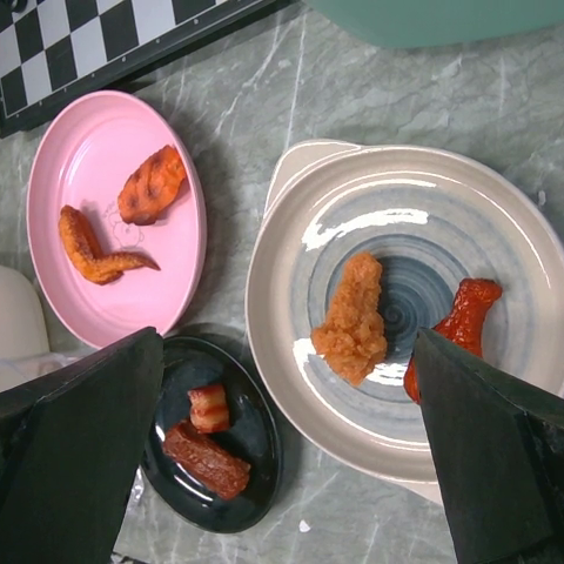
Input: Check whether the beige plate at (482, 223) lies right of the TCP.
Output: yes
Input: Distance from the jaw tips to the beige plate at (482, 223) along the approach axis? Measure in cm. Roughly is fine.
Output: It's 9 cm.
